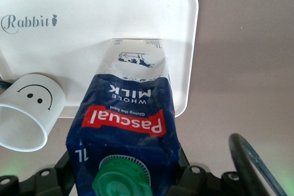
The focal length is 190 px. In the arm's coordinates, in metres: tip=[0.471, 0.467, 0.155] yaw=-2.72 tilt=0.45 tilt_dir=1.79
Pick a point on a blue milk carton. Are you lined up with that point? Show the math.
Blue milk carton: pixel (124, 122)
Going straight down, the gripper lands at: (139, 64)
Error right in the image: about 0.004 m
Error up in the image: about 0.048 m, ignoring height (the point only appears below the landing spot because of the viewpoint)
Image right, in the arm's axes = (cos(yaw), sin(yaw)) = (cos(-2.72), sin(-2.72)) = (-0.912, -0.409)
Image up, in the arm's axes = (-sin(yaw), cos(yaw)) = (0.409, -0.912)
Move = error right * image right + error up * image up = 0.004 * (-0.912, -0.409) + 0.048 * (0.409, -0.912) = (0.016, -0.045) m
New position = tip + move = (0.471, 0.467) + (0.016, -0.045) = (0.487, 0.422) m
Length of the move = sqrt(0.016^2 + (-0.045)^2) = 0.048 m
Lined up (within 0.02 m)? 0.048 >= 0.02, so no
